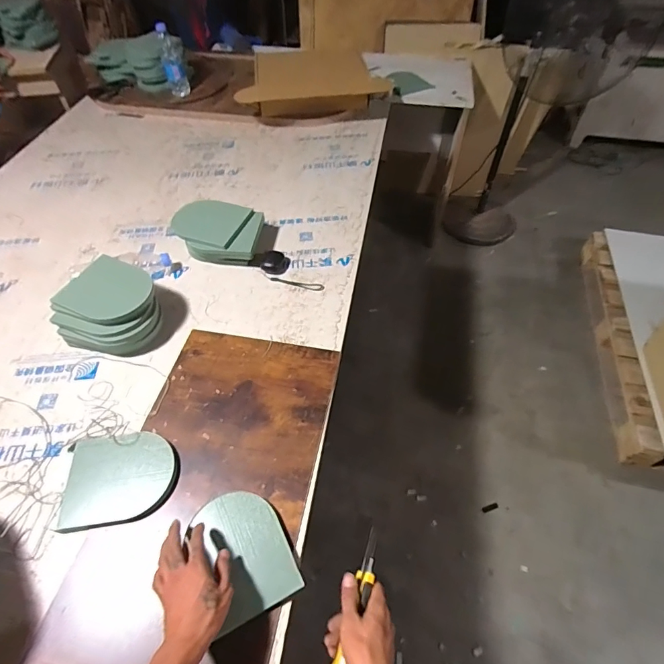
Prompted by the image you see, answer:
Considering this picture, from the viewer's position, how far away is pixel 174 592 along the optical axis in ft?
1.70

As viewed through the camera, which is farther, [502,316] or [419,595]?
[502,316]

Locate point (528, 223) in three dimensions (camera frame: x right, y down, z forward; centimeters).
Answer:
(106.7, -58.7, 224.3)

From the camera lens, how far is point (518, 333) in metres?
1.90

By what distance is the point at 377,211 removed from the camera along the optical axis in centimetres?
238.3

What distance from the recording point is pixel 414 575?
1.34m

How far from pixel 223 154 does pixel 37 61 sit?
84.2cm

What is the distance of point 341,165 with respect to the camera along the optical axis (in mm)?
1238

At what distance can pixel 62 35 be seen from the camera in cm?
156.9

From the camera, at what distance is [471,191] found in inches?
89.46

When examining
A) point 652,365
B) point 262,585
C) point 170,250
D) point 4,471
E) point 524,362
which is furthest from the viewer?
point 524,362

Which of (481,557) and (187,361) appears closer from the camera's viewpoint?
(187,361)

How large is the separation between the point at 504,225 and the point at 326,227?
5.295 feet

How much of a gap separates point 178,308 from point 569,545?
1.54m

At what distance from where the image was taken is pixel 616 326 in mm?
1795

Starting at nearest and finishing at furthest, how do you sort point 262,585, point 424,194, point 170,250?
point 262,585, point 170,250, point 424,194

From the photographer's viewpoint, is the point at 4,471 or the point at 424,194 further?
the point at 424,194

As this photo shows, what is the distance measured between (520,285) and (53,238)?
74.99 inches

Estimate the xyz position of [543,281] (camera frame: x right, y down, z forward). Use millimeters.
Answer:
(1054, -252, 2062)

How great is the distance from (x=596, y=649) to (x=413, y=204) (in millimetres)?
2136

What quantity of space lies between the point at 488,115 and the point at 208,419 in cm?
199.6

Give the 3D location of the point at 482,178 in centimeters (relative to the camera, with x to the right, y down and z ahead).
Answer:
(80.1, -81.9, 220.2)

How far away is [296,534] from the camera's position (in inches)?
25.12
